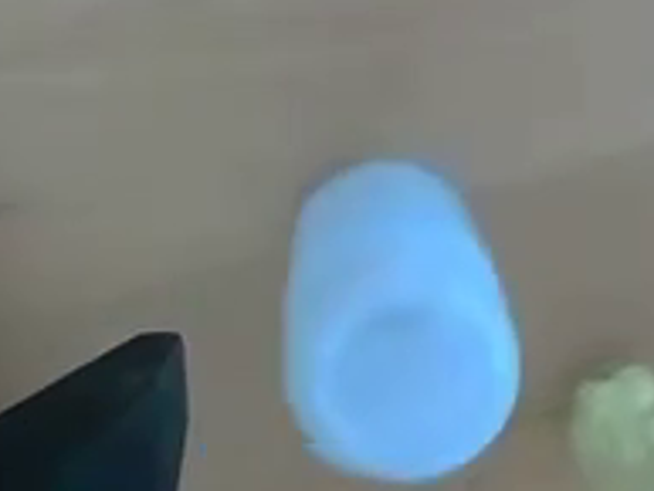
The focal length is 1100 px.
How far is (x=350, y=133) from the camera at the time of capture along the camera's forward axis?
0.665 ft

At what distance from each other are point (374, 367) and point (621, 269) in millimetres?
81

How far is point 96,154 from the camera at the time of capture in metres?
0.204

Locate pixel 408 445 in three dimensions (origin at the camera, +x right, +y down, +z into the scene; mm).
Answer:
(11, 27, 149)

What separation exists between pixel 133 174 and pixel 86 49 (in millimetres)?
24

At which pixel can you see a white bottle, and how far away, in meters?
(394, 323), 0.146 meters

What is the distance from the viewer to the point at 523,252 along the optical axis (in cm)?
20.9

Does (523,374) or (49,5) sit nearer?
(49,5)

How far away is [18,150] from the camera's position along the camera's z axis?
204 mm

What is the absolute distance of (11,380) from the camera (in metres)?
0.217

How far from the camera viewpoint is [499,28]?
19.7cm

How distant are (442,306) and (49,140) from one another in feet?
0.300

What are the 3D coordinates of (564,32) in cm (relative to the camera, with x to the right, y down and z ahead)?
(4.3, -3.9, 19.7)

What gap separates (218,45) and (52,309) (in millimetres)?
60

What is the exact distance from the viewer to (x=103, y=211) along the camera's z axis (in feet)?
0.681

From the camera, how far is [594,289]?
21.1 centimetres
